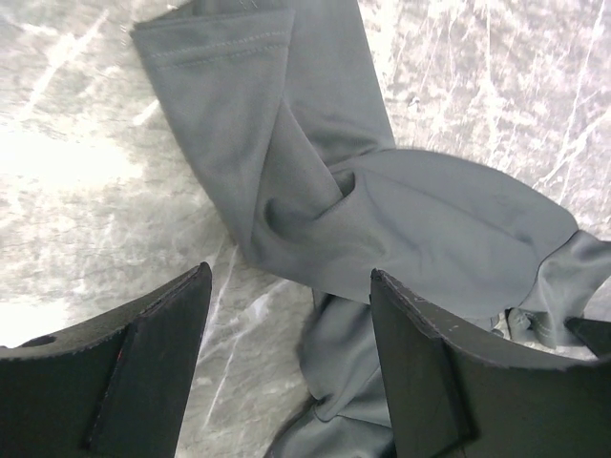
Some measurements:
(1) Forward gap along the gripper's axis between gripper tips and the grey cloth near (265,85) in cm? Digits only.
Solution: 14
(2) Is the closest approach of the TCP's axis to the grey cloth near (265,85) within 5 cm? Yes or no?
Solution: yes
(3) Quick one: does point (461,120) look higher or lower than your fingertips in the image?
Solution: higher
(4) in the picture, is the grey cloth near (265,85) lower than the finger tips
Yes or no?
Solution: no
